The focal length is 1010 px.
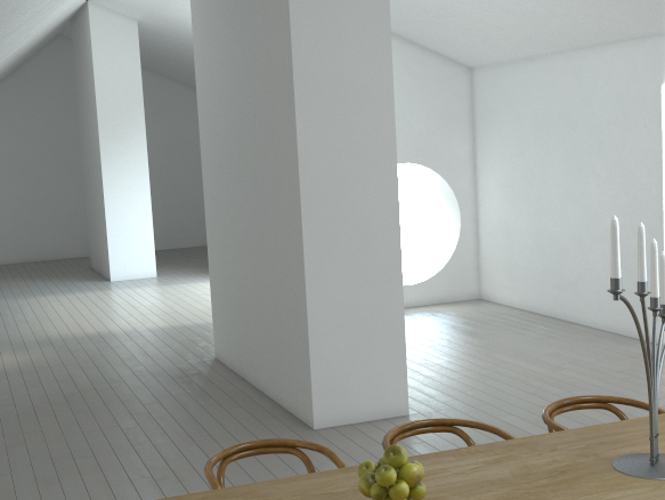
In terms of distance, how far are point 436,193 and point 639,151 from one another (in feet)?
56.5

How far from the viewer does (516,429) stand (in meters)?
6.56

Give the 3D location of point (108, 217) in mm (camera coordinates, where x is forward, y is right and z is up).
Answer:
(14999, -3345, 487)

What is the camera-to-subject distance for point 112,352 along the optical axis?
975cm

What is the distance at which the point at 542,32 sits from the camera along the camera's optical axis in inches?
371

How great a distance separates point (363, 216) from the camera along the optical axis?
6.78 meters

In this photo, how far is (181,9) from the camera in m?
13.3

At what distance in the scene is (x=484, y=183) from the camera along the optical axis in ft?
37.5

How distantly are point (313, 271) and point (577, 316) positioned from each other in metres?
4.16

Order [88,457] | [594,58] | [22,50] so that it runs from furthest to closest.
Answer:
[22,50]
[594,58]
[88,457]

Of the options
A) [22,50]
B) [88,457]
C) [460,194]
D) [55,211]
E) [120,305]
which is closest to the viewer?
[88,457]

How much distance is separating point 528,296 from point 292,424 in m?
4.55

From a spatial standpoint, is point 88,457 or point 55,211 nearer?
point 88,457

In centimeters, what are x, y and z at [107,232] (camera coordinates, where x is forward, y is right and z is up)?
(1502, -337, 27)

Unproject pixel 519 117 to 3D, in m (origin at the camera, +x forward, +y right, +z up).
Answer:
(10.62, 1.94, 1.38)

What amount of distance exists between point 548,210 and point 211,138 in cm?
364

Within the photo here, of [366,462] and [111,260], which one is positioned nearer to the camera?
[366,462]

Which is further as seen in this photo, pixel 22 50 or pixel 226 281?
pixel 22 50

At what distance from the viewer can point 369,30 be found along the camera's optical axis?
669 centimetres

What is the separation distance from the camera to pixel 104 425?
281 inches

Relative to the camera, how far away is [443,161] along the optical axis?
11.4 metres

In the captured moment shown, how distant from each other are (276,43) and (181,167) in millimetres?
12941

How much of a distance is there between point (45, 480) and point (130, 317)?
5.78 metres
